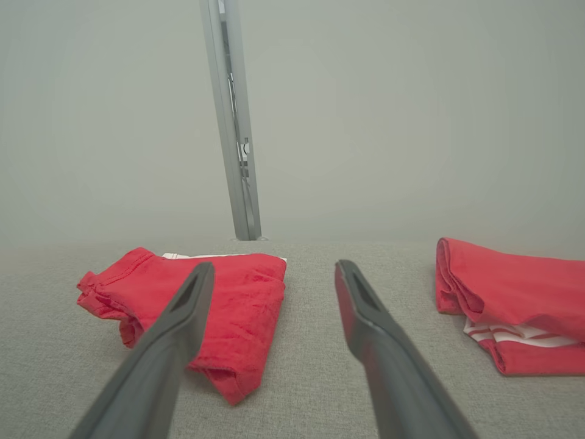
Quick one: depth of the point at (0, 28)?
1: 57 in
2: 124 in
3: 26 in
3: 26 in
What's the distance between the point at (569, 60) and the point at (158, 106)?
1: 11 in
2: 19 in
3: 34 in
3: 34 in
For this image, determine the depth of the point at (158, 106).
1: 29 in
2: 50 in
1: 29 in
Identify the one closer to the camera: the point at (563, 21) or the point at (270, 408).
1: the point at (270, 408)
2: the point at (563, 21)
1: the point at (270, 408)
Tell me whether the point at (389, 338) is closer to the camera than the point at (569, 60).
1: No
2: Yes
2: Yes
